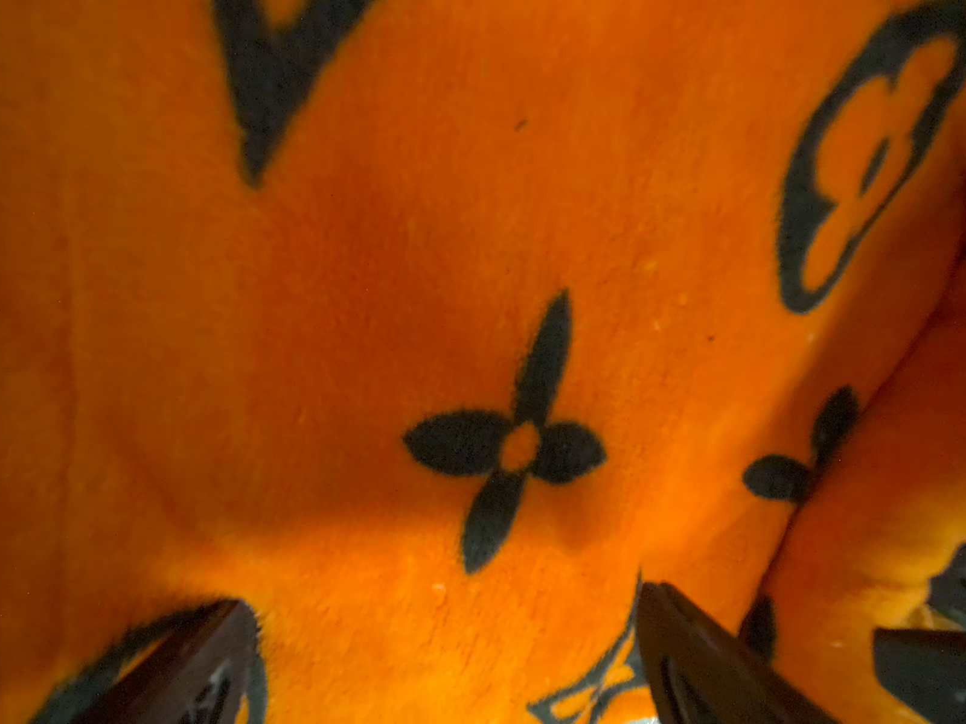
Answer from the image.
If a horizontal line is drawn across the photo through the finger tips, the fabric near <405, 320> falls above it.
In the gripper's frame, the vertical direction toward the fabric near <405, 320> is up.
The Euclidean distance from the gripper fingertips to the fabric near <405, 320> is 0.061 m.
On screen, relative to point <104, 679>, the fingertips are higher.
